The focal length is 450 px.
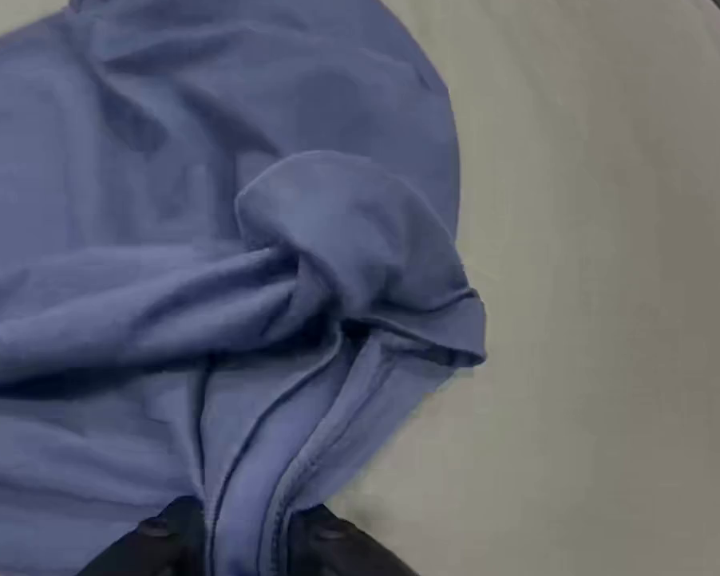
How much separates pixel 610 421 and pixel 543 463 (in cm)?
3.2

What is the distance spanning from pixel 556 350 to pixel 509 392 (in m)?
0.025

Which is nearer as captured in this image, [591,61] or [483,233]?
[483,233]

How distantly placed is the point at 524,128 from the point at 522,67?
0.049m

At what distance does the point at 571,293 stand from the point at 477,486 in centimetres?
8.1

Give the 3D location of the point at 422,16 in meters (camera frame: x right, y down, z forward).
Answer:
(0.044, -0.154, 0.234)

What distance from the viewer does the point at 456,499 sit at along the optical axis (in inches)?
5.55

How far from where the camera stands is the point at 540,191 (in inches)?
7.44

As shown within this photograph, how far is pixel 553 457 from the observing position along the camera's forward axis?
0.148 metres

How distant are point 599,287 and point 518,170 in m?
0.060

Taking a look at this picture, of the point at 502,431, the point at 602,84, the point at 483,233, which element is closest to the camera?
the point at 502,431

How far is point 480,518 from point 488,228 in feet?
0.351

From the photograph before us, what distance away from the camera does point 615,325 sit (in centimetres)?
16.7

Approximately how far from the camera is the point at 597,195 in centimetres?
19.2

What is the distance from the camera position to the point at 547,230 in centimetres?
18.1

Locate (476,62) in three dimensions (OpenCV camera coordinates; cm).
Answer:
(6.6, -11.7, 22.0)

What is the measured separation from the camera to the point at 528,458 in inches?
5.81

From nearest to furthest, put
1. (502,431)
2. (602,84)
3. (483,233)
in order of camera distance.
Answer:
(502,431) < (483,233) < (602,84)

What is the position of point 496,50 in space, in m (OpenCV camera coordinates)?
(0.081, -0.129, 0.227)

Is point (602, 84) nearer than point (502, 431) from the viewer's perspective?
No

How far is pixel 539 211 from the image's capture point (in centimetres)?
18.5

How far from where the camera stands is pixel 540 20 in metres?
0.248

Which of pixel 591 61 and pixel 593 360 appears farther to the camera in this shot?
pixel 591 61
